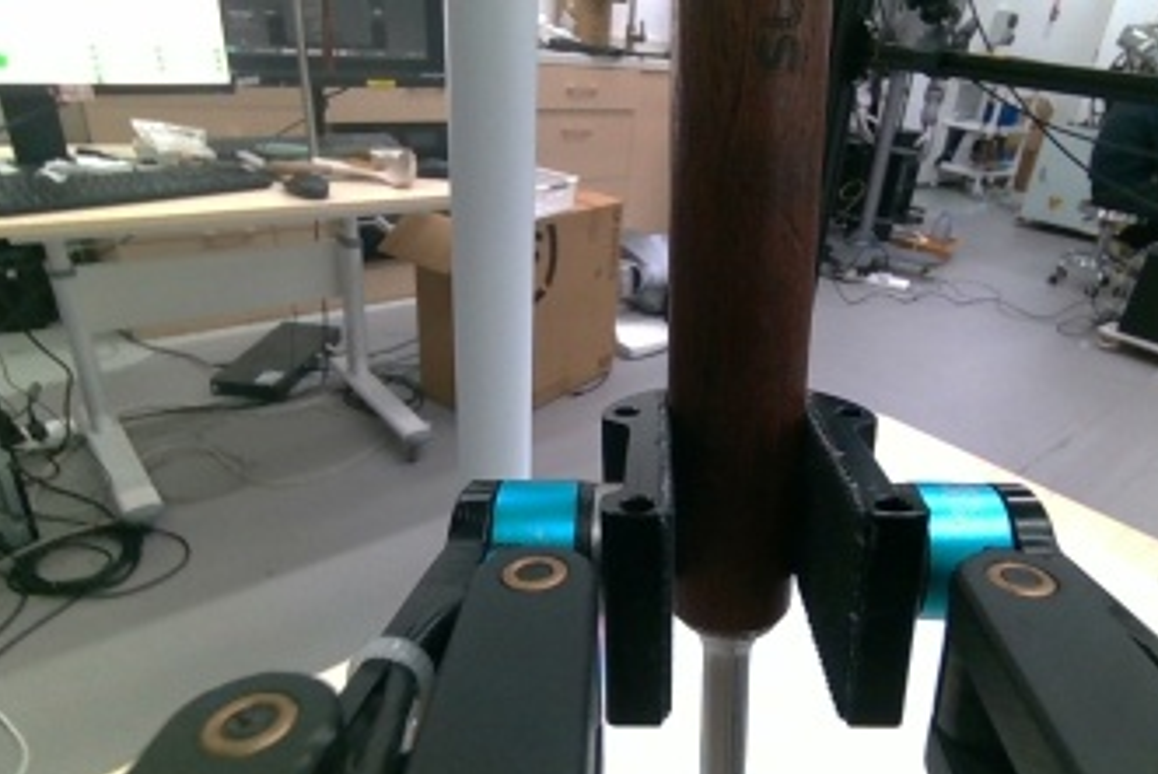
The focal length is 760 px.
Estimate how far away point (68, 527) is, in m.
1.495
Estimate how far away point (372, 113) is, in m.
2.164
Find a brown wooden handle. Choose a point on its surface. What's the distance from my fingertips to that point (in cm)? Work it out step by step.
Where the fingertips would meet: at (722, 470), depth ~ 11.4 cm
Brown wooden handle: at (753, 43), depth ~ 8.5 cm
Forward = object depth - fingertip depth = 8.5 - 11.4 = -2.9 cm
Right of the fingertips ~ 0.1 cm
Down from the fingertips ~ -5.0 cm
Total distance = sqrt(forward**2 + right**2 + down**2) = sqrt((-2.9)**2 + 0.1**2 + (-5.0)**2) = 5.8 cm
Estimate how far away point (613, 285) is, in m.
2.308
